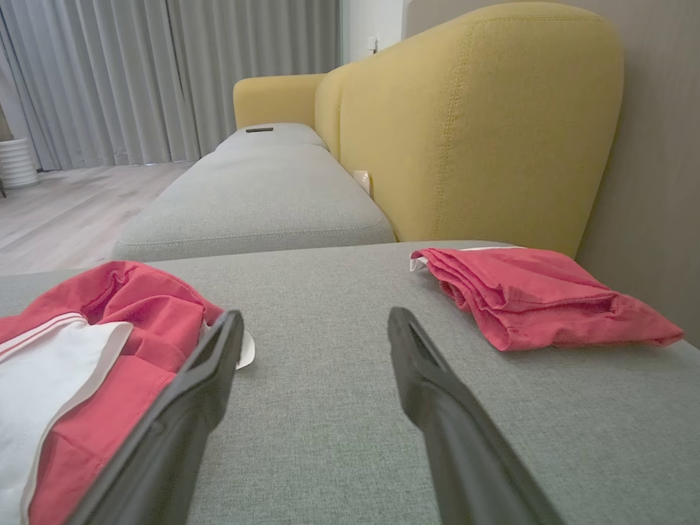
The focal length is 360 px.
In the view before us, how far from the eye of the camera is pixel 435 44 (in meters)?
0.62

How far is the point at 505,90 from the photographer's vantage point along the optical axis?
55.7cm

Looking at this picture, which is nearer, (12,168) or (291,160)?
(291,160)

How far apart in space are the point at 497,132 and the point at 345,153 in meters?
0.93

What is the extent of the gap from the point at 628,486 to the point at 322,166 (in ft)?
3.29

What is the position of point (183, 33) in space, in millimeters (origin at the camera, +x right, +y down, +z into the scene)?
(-1467, -2025, 3132)

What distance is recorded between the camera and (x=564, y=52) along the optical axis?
0.55 metres

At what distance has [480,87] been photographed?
1.821 ft

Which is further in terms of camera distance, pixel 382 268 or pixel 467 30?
pixel 467 30

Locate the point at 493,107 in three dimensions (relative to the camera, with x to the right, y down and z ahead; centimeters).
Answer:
(20.7, -22.5, 56.5)

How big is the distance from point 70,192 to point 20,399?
118.68 inches

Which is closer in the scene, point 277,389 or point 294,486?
point 294,486

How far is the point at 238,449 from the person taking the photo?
7.60 inches

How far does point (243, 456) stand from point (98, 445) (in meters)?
0.07

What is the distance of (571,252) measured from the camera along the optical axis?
0.70 m

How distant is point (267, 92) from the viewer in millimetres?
2636

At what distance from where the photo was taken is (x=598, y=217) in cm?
67.3

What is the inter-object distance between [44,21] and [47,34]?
100mm

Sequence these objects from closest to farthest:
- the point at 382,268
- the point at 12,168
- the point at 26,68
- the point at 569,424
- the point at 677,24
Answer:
the point at 569,424
the point at 382,268
the point at 677,24
the point at 12,168
the point at 26,68

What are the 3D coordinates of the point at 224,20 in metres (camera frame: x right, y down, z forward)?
(-1.101, -2.120, 3.157)

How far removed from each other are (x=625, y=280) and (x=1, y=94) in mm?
4358

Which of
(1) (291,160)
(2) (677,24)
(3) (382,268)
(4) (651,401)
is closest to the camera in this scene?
(4) (651,401)

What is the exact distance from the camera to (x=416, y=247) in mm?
499
